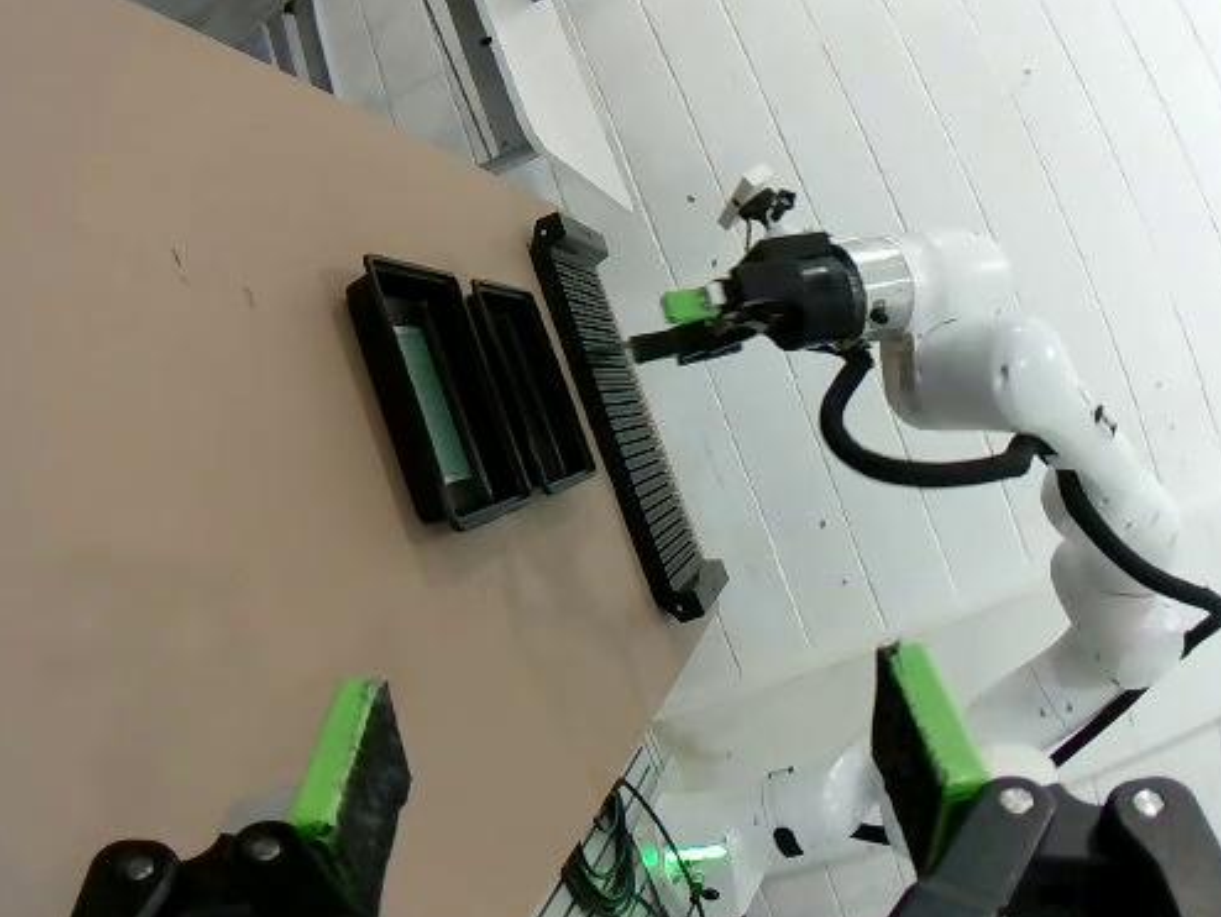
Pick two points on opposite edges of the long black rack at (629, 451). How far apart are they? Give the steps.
Physical size ~ 47.6 cm
Edge pixels: (553, 215), (700, 617)
Size in pixels = sqrt((700 - 553)**2 + (617 - 215)**2) = 428 px
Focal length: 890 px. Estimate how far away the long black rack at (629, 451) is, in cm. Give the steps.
Distance = focal length * physical size / size in pixels = 890 * 47.6 / 428 = 99.0 cm
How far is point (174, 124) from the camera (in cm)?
43.4
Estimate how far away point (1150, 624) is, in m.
0.718
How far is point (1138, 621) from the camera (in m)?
0.719
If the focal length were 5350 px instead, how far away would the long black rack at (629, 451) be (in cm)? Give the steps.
Distance = focal length * physical size / size in pixels = 5350 * 47.6 / 428 = 595.0 cm
